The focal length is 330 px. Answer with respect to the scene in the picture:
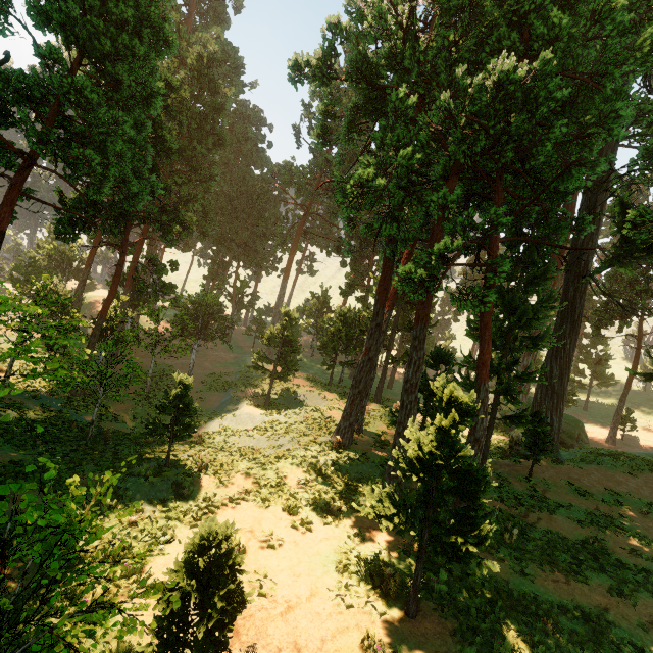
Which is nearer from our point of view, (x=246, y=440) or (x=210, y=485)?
(x=210, y=485)

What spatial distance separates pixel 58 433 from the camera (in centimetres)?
1656

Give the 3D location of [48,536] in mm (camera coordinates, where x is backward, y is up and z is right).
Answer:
(-5461, -3507, -4650)

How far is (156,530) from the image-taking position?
387 inches

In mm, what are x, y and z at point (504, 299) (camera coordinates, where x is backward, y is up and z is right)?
(-17797, 1474, 9705)

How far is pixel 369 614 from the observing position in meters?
8.41

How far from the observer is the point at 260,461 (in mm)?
14734

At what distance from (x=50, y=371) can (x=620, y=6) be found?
37315mm

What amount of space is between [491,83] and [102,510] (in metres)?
17.1

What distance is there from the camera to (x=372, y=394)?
125 ft

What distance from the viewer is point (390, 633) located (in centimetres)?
798

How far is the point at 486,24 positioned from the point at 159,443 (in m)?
25.1

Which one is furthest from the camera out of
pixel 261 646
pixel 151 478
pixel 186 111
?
pixel 186 111

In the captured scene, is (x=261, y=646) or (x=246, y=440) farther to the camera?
(x=246, y=440)

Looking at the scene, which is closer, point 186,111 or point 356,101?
point 356,101

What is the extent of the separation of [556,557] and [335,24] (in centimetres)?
2274

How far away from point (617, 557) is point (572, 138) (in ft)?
54.9

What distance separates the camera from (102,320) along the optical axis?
24.3 metres

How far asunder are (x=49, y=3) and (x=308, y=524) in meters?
21.6

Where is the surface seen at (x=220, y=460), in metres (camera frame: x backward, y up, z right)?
(-14.69, -6.04, -4.75)

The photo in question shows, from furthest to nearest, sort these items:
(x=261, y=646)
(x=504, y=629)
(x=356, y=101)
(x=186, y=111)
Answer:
(x=186, y=111) > (x=356, y=101) > (x=504, y=629) > (x=261, y=646)

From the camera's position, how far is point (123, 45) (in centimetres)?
1329

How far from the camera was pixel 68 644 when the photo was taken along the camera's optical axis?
3404 mm
